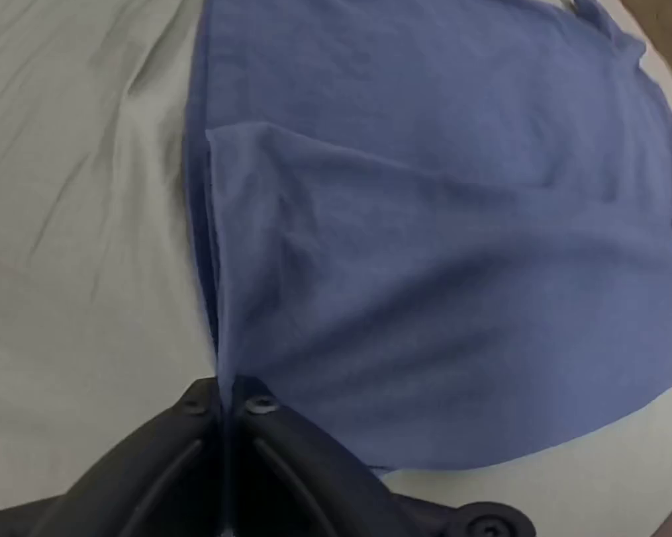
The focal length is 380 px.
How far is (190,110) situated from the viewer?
15.7 centimetres

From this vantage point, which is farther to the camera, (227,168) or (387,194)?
(387,194)

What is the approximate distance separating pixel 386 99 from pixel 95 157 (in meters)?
0.157

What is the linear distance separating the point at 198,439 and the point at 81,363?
3.00 inches

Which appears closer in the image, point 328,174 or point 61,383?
point 61,383

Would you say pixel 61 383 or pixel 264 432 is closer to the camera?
pixel 264 432

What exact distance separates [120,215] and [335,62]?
0.145m

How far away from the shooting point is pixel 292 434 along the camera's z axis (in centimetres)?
7.9

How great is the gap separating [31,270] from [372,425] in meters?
0.164

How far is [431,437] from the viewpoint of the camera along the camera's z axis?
18.2cm

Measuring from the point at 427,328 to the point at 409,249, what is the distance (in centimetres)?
3.9

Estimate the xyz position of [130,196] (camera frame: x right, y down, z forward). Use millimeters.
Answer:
(-85, -30, 138)

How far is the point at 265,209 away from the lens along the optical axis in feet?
0.516

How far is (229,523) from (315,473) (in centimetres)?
5.0

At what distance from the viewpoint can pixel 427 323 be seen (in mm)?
185

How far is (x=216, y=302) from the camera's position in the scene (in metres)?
0.143

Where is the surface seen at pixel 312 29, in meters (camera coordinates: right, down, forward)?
(-0.006, -0.142, 0.197)

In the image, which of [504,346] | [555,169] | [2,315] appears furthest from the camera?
[555,169]

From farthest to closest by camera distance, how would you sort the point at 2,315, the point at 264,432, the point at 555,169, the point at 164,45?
1. the point at 555,169
2. the point at 164,45
3. the point at 2,315
4. the point at 264,432

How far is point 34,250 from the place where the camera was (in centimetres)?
11.8

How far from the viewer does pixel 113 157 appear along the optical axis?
0.139 m

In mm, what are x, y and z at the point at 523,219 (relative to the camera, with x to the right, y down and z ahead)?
(115, -26, 214)

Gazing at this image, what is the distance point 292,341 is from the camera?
155 mm
